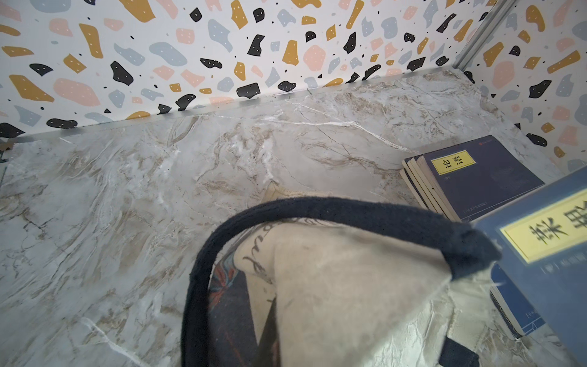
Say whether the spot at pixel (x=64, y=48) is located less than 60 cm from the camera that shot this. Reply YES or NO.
YES
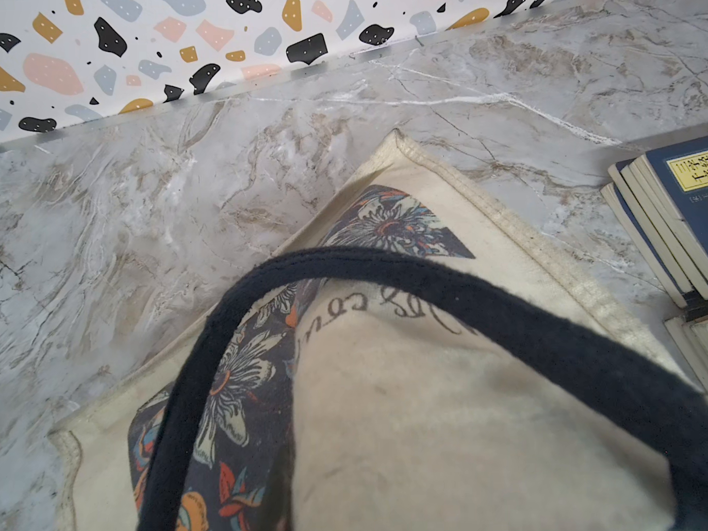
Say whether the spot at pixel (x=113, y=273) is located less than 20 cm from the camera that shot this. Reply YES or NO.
NO
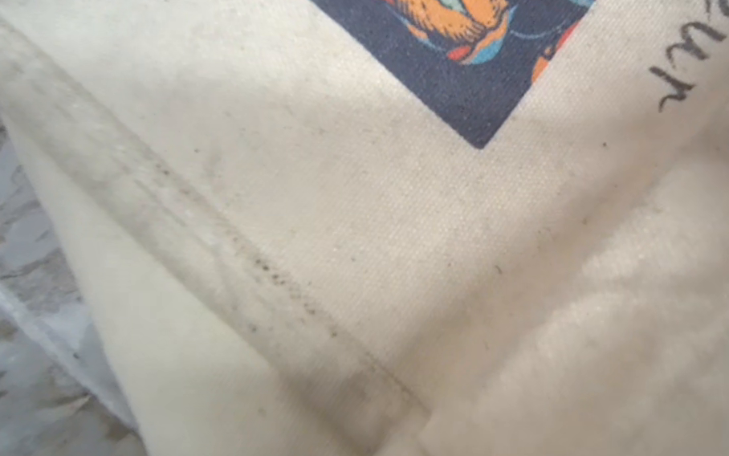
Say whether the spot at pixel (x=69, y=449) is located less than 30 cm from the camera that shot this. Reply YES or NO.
YES
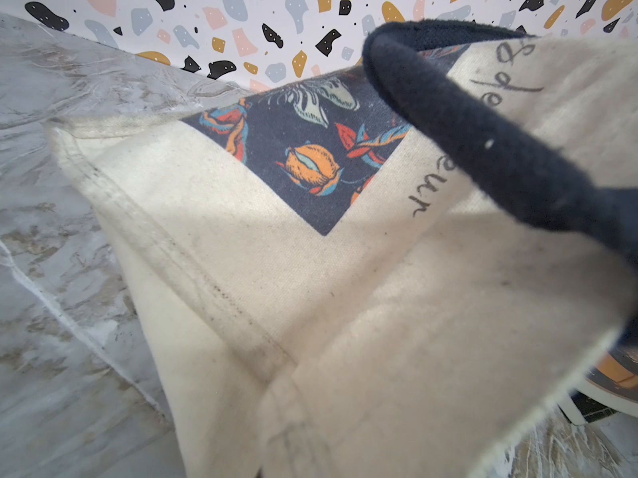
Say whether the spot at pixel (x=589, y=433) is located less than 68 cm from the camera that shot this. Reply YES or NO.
YES
